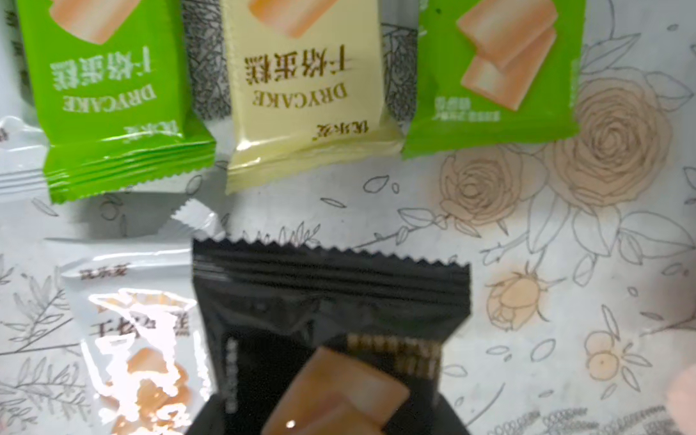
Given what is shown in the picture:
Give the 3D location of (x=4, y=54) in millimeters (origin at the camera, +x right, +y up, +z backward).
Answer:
(-99, 44, -115)

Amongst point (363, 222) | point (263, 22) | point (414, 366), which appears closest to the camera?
point (414, 366)

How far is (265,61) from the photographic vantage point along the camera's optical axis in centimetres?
11.5

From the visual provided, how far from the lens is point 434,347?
0.08 metres

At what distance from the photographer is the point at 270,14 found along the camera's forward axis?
0.11m

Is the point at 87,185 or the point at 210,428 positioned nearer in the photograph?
the point at 210,428

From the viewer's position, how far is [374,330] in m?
0.08

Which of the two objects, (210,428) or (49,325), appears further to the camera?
(49,325)

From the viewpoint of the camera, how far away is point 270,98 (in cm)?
11.8

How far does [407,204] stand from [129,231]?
9.2 cm

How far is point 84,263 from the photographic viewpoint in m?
0.13

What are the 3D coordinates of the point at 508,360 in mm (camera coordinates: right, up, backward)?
(54, -44, -156)

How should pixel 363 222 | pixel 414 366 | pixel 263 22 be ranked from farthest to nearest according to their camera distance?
pixel 363 222 → pixel 263 22 → pixel 414 366

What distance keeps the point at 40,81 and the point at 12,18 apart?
2.1 cm

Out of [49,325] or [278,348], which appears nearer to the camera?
[278,348]

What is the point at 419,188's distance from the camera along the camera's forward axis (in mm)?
140

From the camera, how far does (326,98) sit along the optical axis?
0.12 metres

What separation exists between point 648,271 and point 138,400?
16.9 centimetres

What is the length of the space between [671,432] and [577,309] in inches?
2.18

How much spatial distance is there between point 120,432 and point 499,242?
0.443 ft

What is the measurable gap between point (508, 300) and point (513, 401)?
3.5cm

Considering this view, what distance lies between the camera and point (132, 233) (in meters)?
0.14

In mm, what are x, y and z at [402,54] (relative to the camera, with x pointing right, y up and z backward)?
(16, 47, -129)
